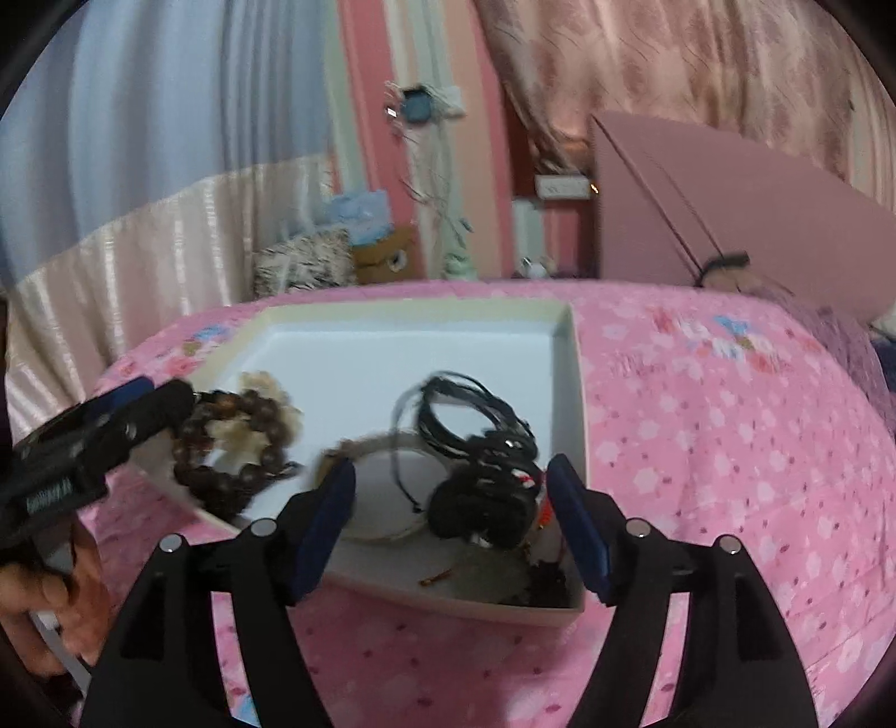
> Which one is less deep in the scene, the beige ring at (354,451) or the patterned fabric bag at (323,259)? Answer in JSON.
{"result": "beige ring"}
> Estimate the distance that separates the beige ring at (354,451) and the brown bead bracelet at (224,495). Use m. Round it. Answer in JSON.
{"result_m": 0.09}
